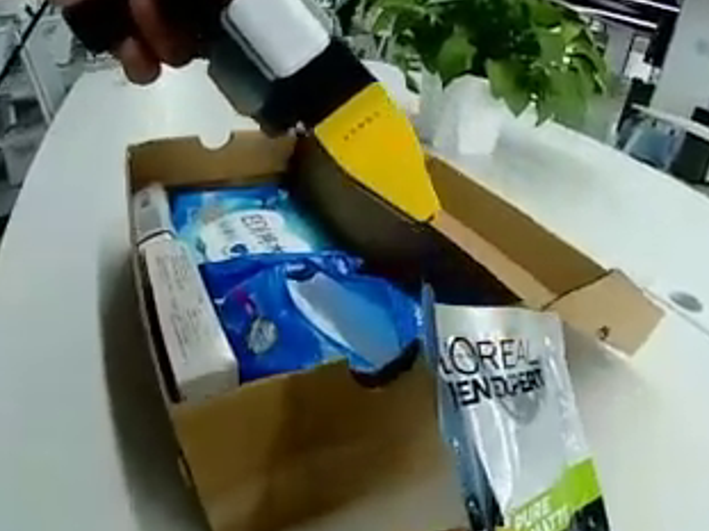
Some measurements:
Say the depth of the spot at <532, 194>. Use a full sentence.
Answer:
The spot at <532, 194> sits 0.611 meters from the camera.
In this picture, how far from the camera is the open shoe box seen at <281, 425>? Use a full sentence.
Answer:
The open shoe box seen at <281, 425> lies at roughly 0.155 meters from the camera.
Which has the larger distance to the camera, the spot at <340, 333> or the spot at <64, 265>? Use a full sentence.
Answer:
Depth comparison of the spot at <340, 333> and the spot at <64, 265>: the farther is the spot at <64, 265>.
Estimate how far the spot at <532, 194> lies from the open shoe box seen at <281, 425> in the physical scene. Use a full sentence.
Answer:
The direct distance between the open shoe box seen at <281, 425> and the spot at <532, 194> works out to 0.546 meters.
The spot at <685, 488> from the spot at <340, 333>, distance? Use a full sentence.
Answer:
Measured point to point, the spot at <685, 488> and the spot at <340, 333> are 0.216 meters apart.
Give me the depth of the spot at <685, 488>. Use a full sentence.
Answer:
The camera sees the spot at <685, 488> at a depth of 0.207 meters.
